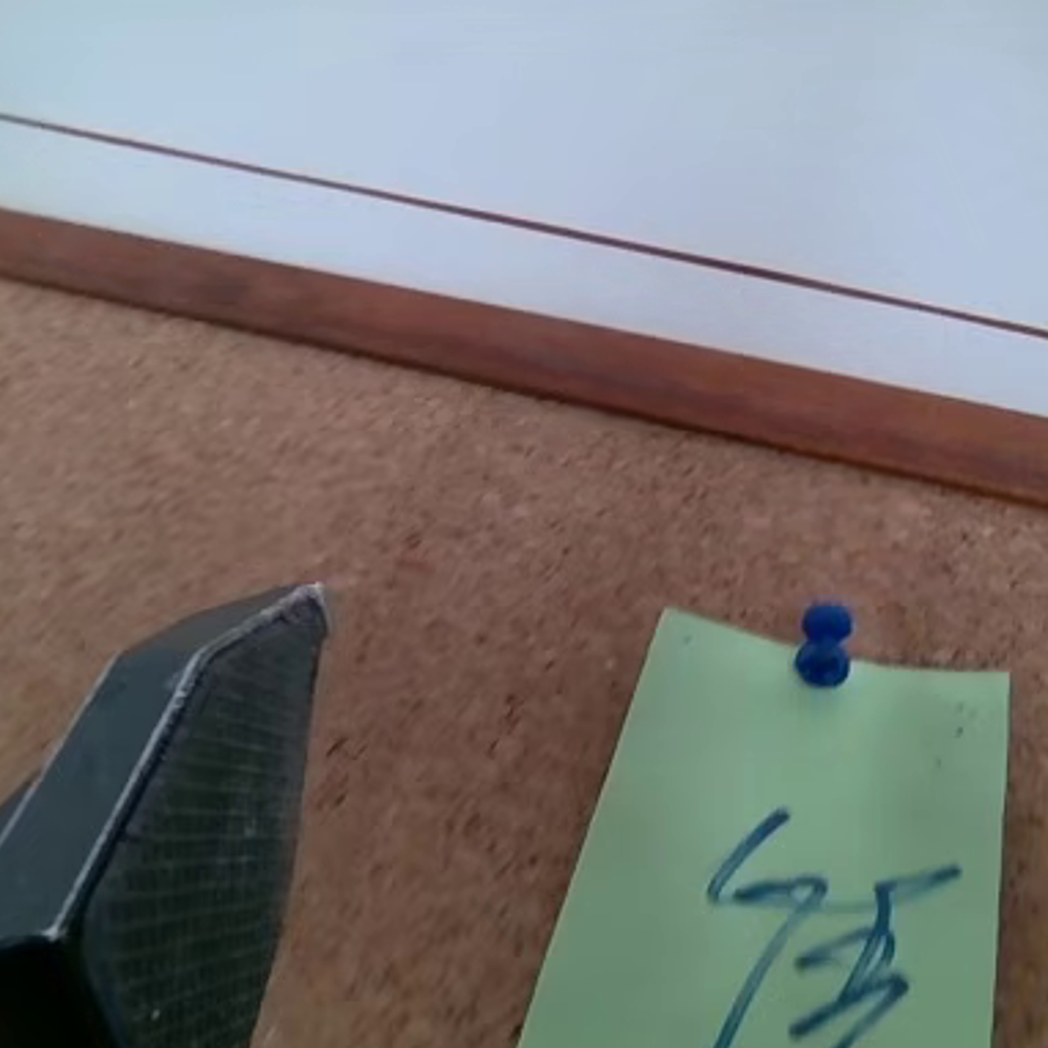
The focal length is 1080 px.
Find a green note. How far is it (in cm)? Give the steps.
Position in the image: (777, 816)
Endpoints: (561, 910), (993, 940)
Apparent size = sqrt((993 - 561)^2 + (940 - 910)^2) = 433 px
Real size ≈ 5.4 cm
Distance = focal length * real size / apparent size = 1080 * 5.4 / 433 = 13.5 cm
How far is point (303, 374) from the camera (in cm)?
20.0
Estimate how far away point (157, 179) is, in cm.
24.4
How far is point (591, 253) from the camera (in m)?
0.220
